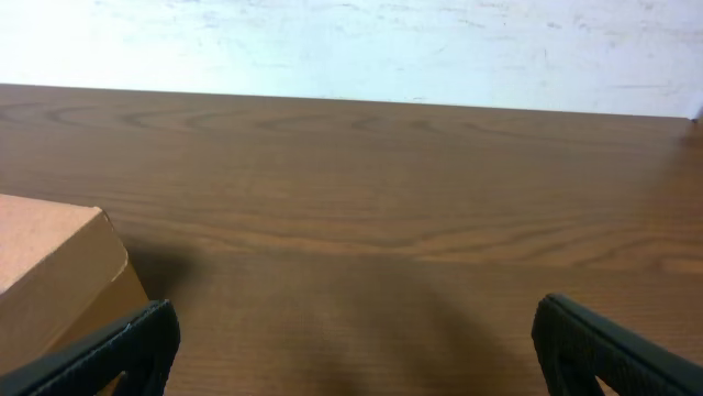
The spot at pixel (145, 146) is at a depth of 44.2cm.
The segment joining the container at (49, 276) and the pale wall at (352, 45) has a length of 46.6cm.
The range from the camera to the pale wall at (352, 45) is 52.4cm.
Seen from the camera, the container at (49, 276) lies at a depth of 16.6cm.
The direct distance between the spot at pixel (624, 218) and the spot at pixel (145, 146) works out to 55.3cm.
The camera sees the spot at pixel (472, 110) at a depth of 57.5cm.
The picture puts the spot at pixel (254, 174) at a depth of 40.5cm.
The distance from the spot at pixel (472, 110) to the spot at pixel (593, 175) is 20.6cm.
